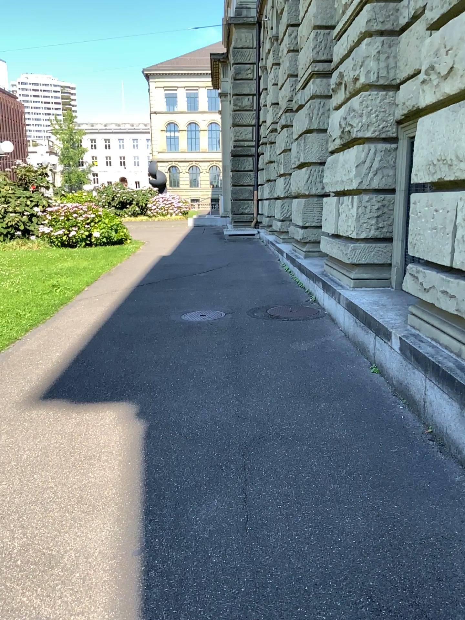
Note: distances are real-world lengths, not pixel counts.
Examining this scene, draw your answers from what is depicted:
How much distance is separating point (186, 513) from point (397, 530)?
96 cm

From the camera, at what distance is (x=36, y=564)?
7.02 feet

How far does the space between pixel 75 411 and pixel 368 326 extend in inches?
105

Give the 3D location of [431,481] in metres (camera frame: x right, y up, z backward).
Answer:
(1.01, -0.90, -2.61)

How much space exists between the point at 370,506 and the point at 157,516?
39.6 inches

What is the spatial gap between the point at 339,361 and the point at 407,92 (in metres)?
2.52

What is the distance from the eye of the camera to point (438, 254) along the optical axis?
3.33 meters

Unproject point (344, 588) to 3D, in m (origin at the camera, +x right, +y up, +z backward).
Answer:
(0.42, -1.08, -1.95)

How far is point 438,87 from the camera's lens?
3221mm

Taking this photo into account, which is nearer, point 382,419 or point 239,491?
point 239,491

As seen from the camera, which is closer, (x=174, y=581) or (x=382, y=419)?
(x=174, y=581)

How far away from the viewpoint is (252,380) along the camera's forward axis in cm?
412

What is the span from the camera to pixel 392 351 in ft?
12.9

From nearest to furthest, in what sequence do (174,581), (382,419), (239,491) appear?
1. (174,581)
2. (239,491)
3. (382,419)

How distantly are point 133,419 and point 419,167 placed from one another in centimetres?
256

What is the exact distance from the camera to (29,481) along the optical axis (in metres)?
2.76

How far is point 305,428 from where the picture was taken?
3.26 m

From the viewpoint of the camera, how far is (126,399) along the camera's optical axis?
12.6 feet

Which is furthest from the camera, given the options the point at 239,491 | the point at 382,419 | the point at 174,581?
the point at 382,419

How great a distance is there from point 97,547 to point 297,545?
2.84 ft

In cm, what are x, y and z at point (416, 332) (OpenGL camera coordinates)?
(130, -20, -362)

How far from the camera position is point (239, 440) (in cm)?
315
